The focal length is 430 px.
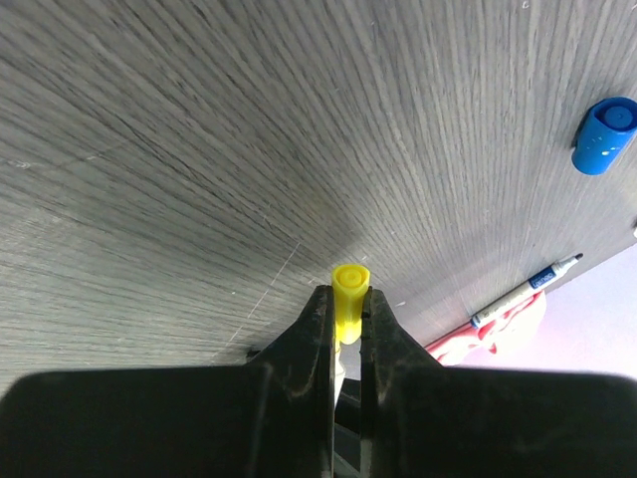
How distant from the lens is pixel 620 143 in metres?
0.14

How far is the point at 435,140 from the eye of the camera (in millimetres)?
117

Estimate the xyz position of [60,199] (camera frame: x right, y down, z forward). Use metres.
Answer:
(-0.045, -0.007, 0.079)

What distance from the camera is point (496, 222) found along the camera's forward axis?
0.684 feet

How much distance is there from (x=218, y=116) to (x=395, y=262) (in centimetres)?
12.9

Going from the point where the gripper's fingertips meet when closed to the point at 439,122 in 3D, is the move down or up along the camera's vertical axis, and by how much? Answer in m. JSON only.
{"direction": "up", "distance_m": 0.049}

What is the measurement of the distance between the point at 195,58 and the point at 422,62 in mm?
46

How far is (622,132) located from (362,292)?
0.10 metres

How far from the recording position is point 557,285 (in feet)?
2.14

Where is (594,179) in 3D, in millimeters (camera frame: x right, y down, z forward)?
(151, -32, 222)

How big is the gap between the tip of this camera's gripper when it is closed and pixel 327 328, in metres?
0.04

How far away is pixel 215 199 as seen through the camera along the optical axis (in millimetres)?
98

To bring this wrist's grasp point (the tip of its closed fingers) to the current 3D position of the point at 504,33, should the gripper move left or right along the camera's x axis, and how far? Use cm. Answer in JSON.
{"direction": "right", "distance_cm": 3.1}

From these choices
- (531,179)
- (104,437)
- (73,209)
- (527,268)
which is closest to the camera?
(104,437)

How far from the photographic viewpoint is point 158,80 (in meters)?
0.07

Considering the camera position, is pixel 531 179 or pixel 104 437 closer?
pixel 104 437

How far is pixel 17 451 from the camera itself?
0.104 ft

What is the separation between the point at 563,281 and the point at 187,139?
0.69 metres

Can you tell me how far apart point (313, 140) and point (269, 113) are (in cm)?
1.5

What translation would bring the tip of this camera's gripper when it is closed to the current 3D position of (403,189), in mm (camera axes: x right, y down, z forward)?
(17, -34, -16)

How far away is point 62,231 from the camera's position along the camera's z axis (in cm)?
8.6

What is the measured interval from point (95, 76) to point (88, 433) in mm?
50

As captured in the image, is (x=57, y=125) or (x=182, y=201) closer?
(x=57, y=125)

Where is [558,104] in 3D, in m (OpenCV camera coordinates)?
(0.076, -0.042, 0.129)

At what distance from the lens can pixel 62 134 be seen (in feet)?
0.22

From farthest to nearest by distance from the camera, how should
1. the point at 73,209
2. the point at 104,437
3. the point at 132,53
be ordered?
1. the point at 73,209
2. the point at 132,53
3. the point at 104,437
